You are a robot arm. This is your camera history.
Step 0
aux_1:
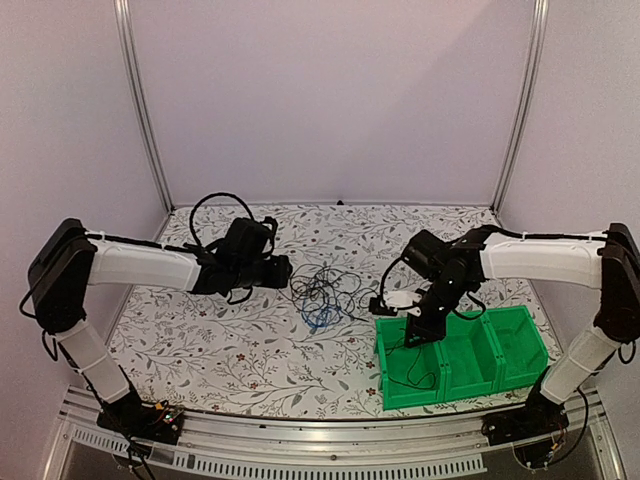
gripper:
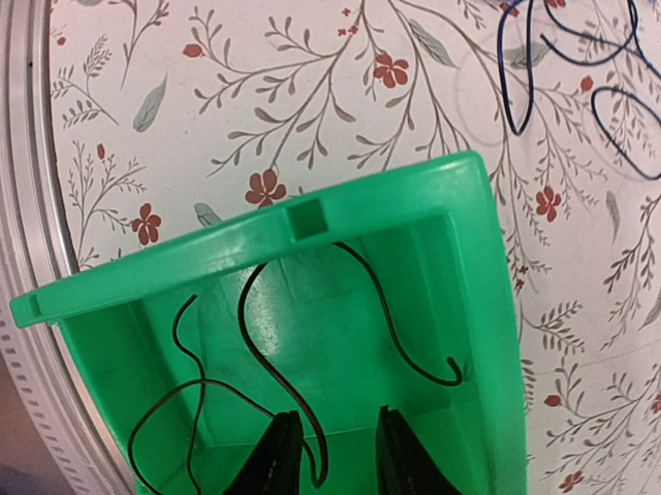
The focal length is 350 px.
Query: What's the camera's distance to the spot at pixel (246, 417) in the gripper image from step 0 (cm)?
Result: 16.1 cm
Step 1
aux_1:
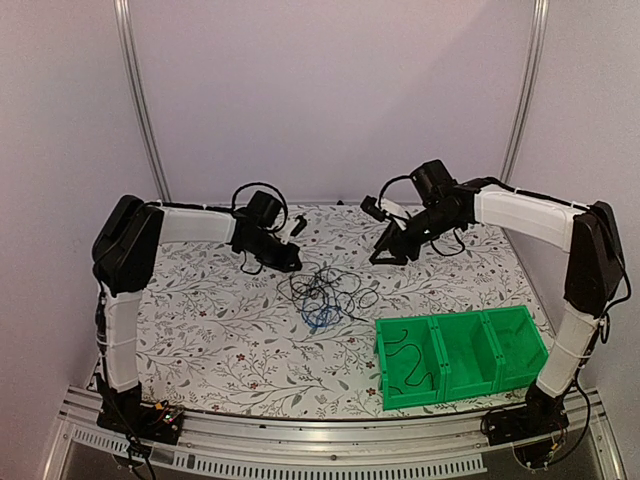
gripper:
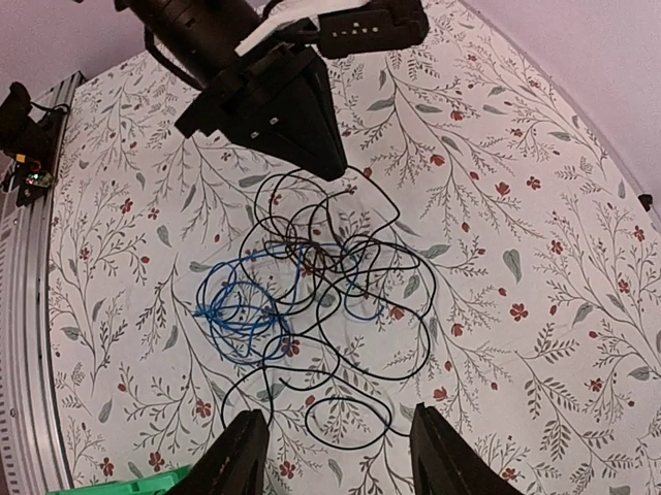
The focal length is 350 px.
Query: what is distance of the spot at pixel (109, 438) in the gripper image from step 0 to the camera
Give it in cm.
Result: 18.0 cm
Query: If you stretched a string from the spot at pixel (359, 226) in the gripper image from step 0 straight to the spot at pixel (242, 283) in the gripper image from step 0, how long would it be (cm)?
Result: 9.9 cm
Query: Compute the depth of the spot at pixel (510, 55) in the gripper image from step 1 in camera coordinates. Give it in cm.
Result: 41.3 cm
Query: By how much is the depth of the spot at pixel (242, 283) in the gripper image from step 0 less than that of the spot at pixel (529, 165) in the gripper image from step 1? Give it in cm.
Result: 18.5 cm
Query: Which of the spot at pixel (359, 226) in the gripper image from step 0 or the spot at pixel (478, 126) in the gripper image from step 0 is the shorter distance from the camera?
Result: The spot at pixel (359, 226) in the gripper image from step 0
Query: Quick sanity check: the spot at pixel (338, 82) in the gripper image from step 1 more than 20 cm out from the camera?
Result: Yes
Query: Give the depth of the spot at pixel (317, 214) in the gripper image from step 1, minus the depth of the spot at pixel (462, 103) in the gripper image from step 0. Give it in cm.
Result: 20.2 cm
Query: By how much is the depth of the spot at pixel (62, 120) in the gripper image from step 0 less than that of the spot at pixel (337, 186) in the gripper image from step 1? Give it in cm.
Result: 19.2 cm
